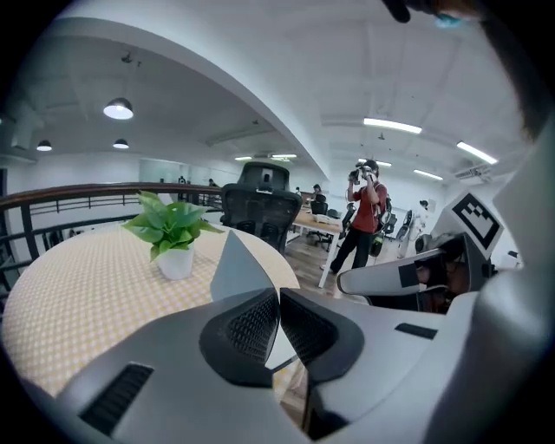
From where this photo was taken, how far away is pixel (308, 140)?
~2.75 m
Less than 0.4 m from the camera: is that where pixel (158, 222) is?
yes
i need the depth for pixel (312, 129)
~2.87 m
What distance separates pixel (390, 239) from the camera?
~4.02 m
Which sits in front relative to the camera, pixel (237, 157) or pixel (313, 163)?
pixel (313, 163)
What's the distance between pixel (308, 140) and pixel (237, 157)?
~4.35 m
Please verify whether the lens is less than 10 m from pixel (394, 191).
yes
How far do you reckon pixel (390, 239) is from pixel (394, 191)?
~1.93 m
